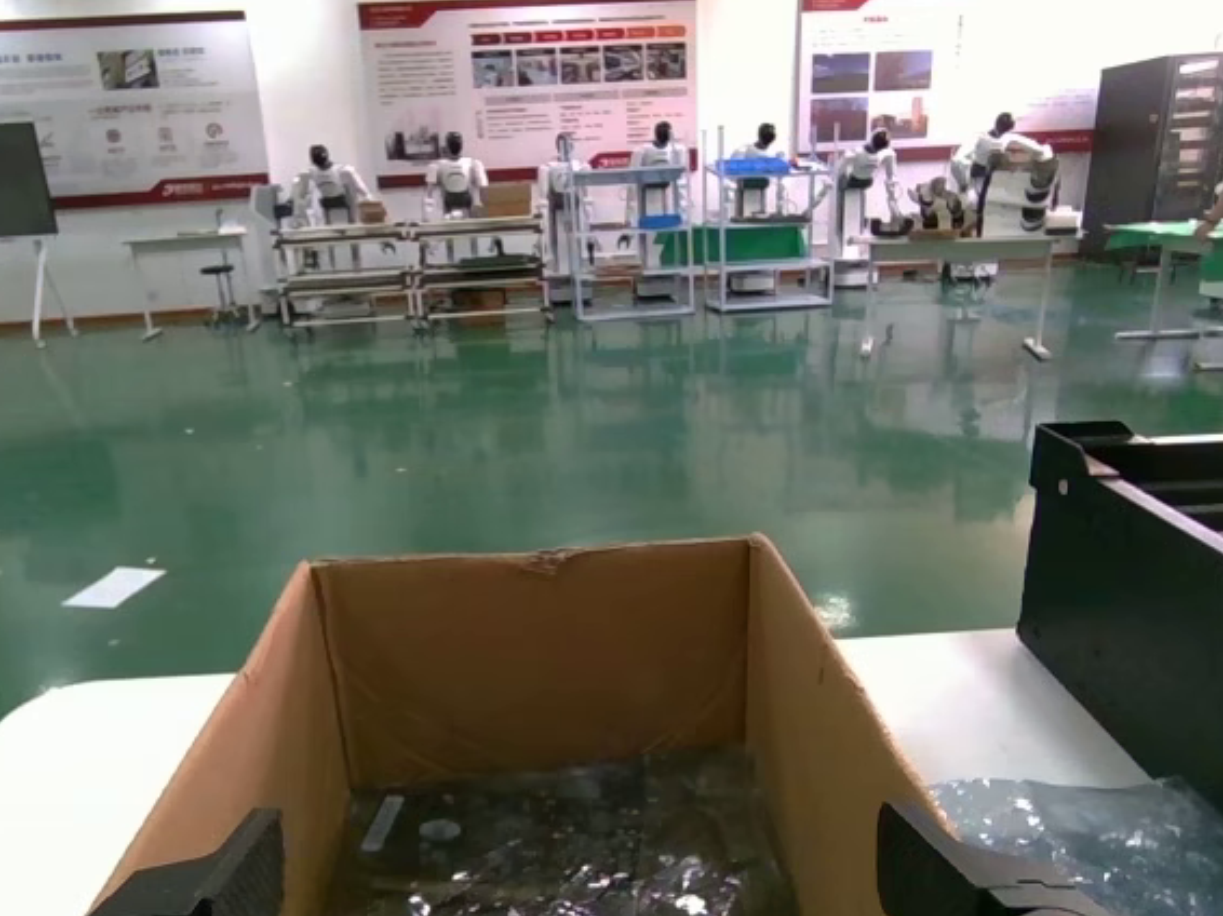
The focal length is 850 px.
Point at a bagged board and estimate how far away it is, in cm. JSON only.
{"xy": [580, 878], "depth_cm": 40.9}
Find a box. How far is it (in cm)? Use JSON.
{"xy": [539, 659], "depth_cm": 46.5}
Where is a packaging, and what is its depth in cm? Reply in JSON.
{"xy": [1120, 845], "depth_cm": 42.9}
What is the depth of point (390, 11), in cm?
638.9
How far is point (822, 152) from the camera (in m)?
6.658
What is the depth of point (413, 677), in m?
0.470
